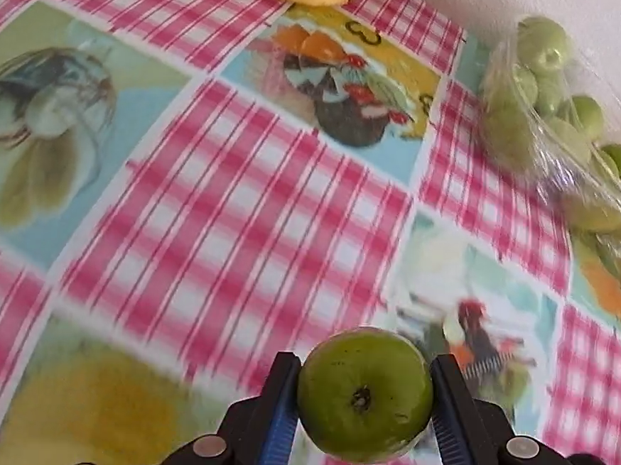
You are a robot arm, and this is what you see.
- Hey, how wide's the green fruit seen at (366, 382) (cm)?
- roughly 3.4 cm
- What is the depth value of the green fruit seen at (366, 382) (cm)?
- roughly 10.2 cm
